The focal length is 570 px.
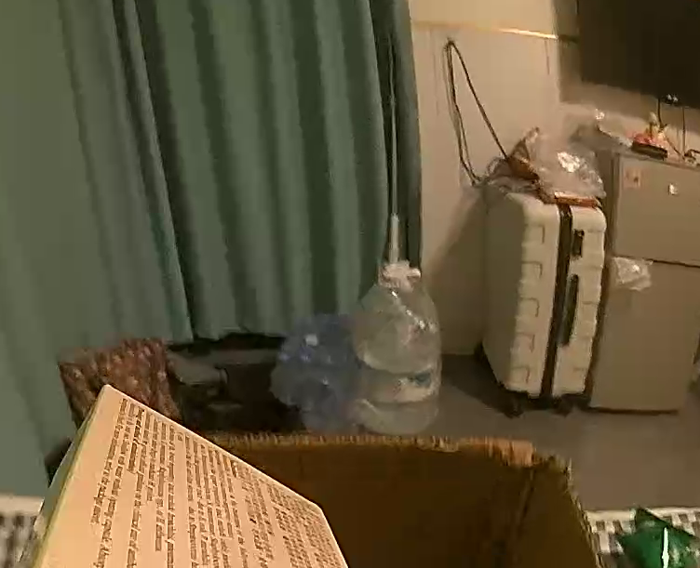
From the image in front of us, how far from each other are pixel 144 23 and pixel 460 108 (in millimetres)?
1036

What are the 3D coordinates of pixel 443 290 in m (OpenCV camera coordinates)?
(0.325, 0.013, 1.986)

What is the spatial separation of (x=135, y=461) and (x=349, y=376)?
144.5 cm

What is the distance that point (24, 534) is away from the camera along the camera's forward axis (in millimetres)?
360

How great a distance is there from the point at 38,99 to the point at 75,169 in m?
0.256

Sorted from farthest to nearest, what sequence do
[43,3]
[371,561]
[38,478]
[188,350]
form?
[188,350] > [43,3] > [38,478] > [371,561]

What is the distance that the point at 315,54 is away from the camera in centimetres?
178.1

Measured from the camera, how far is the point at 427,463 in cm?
27.8

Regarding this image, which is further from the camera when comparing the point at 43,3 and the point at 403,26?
the point at 403,26

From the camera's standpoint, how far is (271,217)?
6.410 ft

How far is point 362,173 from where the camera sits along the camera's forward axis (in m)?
1.927

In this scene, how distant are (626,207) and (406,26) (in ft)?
2.753

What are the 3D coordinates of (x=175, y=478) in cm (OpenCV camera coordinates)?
(-3.7, 4.1, 11.4)

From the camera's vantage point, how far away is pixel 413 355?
58.01 inches

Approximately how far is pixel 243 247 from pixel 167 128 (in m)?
0.491

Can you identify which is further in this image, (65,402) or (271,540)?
(65,402)

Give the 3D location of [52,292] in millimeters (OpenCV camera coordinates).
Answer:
(-736, -4, 1309)

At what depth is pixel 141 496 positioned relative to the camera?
9.9cm

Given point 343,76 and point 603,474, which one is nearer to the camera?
point 603,474

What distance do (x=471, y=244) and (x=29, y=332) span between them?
139.2cm

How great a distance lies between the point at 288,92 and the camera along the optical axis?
72.01 inches

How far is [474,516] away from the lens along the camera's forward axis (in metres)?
0.289

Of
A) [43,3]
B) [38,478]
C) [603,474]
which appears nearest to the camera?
[38,478]
